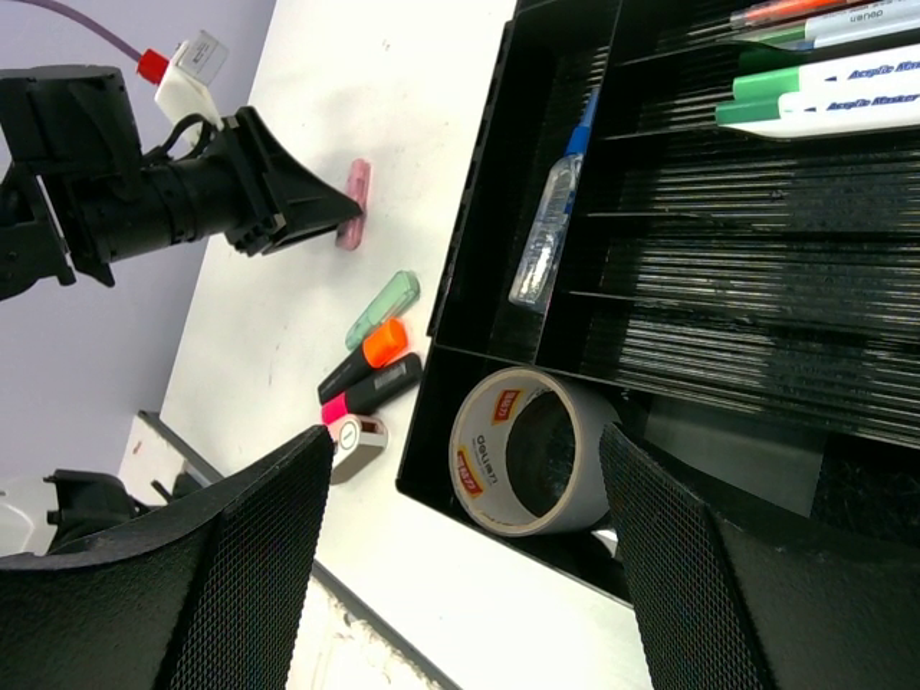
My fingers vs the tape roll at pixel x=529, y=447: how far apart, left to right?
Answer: From here, 3.5 centimeters to the right.
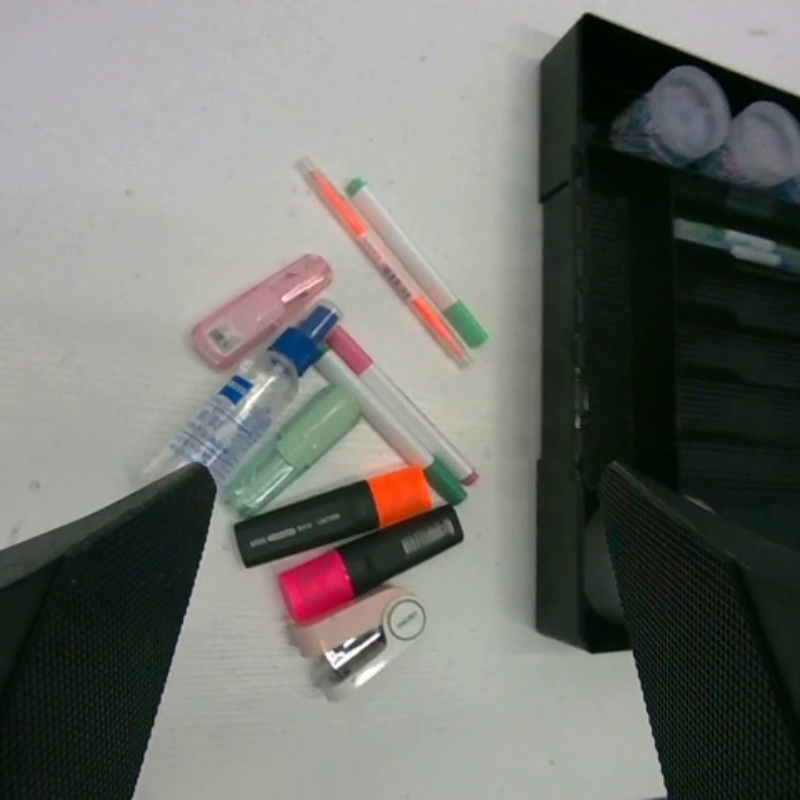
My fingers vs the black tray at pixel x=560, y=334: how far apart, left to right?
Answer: From here, 8.6 centimeters to the right.
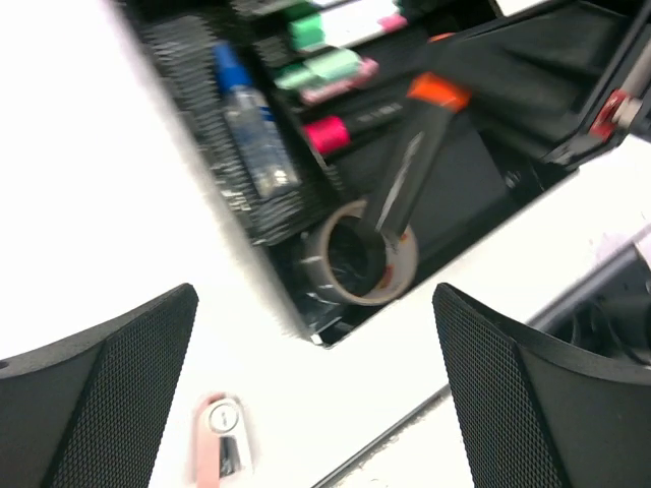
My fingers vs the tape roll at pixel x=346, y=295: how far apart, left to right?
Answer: From here, 2.0 centimeters to the right.
